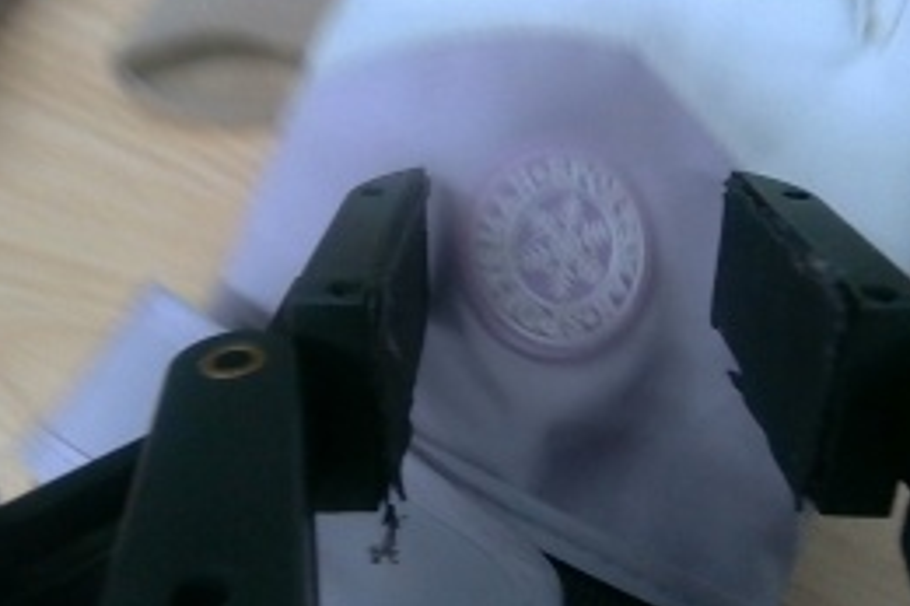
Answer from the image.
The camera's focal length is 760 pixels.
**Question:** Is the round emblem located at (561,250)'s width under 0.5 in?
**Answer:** no

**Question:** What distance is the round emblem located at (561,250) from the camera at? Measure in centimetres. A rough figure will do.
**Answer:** about 10 cm

